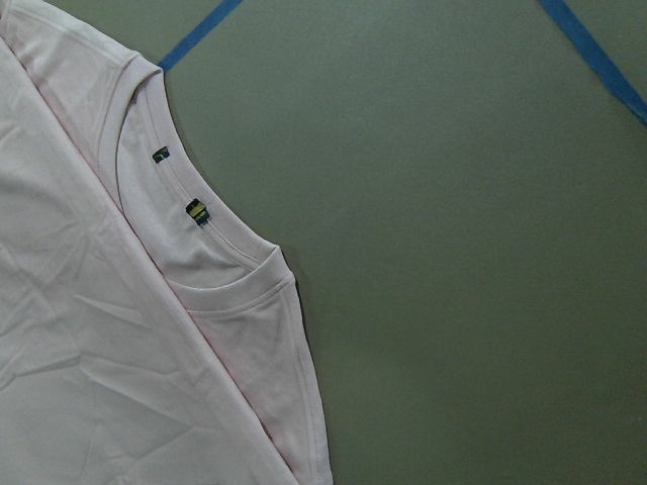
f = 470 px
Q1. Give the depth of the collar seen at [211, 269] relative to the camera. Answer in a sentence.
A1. It's about 32 cm away.

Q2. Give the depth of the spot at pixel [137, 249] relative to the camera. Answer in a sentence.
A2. It's about 34 cm away.

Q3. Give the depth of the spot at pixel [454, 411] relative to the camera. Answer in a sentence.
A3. It's about 27 cm away.

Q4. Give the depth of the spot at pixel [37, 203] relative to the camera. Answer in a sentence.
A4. It's about 37 cm away.

